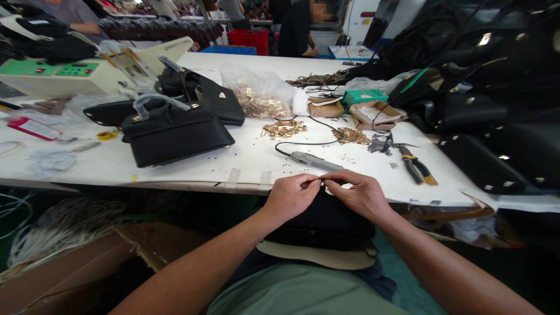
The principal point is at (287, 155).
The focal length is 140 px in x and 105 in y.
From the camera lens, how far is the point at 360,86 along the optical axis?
67.8 centimetres

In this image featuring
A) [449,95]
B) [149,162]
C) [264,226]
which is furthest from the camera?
[449,95]

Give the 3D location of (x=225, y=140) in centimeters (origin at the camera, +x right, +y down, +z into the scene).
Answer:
(-19.2, -6.0, 42.1)

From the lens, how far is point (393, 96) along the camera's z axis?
579mm

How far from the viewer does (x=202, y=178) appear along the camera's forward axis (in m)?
0.398

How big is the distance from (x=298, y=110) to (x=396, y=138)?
1.383ft

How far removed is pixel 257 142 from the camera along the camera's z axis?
0.501m

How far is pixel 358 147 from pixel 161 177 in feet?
2.107

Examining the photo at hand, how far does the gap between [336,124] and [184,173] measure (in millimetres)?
601

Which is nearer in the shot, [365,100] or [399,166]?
[399,166]

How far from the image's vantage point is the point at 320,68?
95.9 centimetres

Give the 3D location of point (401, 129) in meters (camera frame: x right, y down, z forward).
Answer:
(0.469, -0.142, 0.565)

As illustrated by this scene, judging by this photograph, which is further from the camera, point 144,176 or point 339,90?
point 339,90

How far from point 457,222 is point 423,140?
66.5cm

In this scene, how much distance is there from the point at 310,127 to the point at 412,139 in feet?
1.316

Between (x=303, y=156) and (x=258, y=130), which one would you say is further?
(x=258, y=130)

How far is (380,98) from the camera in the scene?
0.563 m

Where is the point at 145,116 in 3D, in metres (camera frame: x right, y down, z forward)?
(-0.385, -0.141, 0.368)

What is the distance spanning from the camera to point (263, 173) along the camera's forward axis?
0.416 m

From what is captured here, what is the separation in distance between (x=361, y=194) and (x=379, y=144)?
0.376 metres

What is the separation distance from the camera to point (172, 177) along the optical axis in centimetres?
39.6

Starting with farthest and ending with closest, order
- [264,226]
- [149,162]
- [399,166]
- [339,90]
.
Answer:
[339,90], [399,166], [149,162], [264,226]

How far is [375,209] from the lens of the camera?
0.731ft
